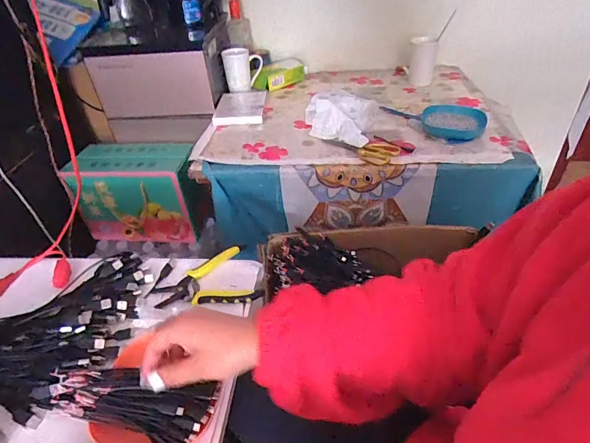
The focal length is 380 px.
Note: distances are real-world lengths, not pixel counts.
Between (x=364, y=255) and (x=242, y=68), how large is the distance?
2.094ft

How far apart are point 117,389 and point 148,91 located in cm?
82.5

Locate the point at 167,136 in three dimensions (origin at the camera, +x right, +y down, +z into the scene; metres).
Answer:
(-0.361, -0.240, 1.078)

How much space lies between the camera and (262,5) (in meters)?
1.254

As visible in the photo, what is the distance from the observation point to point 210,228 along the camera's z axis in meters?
1.256

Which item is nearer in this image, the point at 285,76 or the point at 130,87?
the point at 130,87

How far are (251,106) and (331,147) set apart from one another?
286 mm

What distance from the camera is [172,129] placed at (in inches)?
41.61

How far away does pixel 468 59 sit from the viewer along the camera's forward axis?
3.858 ft

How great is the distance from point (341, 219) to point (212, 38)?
60.0 centimetres

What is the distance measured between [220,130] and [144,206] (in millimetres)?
289

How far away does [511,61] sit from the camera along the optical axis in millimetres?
1225

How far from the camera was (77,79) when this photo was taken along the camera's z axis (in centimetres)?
101.3

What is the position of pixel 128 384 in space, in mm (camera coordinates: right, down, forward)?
(-186, 182, 424)

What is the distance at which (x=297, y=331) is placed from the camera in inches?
13.46

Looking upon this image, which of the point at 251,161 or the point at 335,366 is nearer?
the point at 335,366

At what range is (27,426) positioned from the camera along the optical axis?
0.430 metres

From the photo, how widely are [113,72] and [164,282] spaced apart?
68.1 cm

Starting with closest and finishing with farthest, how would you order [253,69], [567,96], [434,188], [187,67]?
[434,188]
[187,67]
[253,69]
[567,96]

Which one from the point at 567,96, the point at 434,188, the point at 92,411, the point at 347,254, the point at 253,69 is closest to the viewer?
the point at 92,411

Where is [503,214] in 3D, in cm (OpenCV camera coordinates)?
(44.7, -1.6, 81.3)

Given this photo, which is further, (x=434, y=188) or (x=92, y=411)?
(x=434, y=188)

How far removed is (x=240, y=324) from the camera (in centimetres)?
37.6
